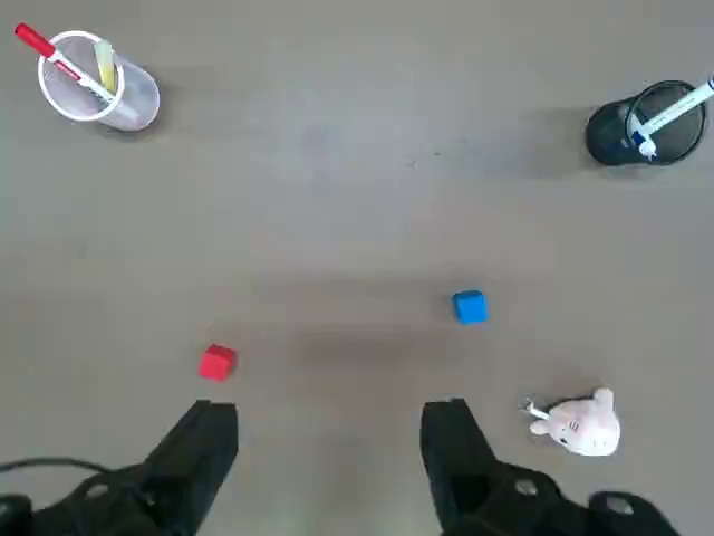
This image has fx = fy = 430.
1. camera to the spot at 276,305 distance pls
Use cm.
About 60.0 cm from the camera.
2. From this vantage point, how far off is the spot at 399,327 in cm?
Looks like 60.8 cm.
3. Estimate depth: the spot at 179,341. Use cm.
Around 60.7 cm.
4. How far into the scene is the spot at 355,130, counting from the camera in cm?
The spot at 355,130 sits about 56.0 cm away.
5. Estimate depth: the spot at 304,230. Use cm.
About 58.2 cm.
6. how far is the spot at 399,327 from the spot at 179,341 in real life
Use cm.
31.2 cm or so.
